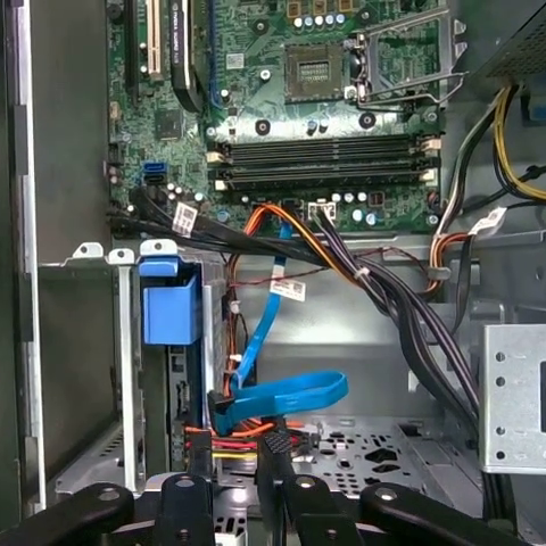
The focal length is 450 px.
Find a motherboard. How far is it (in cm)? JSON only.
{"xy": [247, 102], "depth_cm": 33.9}
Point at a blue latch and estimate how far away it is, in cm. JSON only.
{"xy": [320, 389], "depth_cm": 19.3}
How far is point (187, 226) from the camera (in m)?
0.279
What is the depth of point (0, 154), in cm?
20.1
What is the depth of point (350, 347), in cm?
34.9
